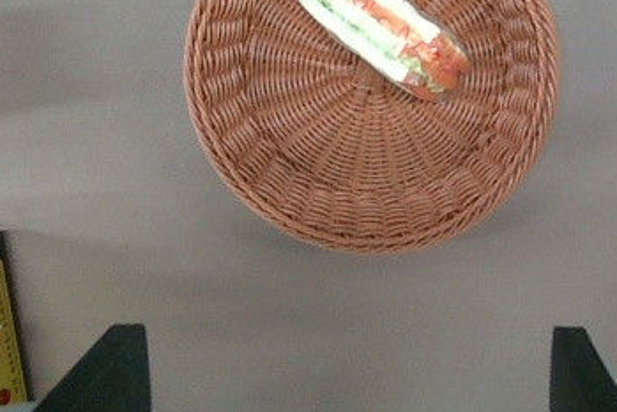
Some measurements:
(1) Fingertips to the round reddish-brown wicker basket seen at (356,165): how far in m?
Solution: About 0.430 meters.
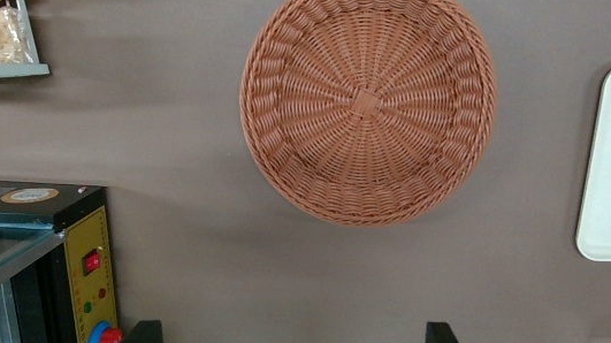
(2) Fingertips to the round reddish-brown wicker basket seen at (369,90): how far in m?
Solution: About 0.423 meters.
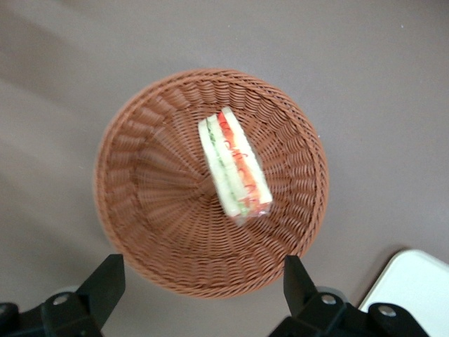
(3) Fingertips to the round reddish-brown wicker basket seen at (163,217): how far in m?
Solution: About 0.236 meters.
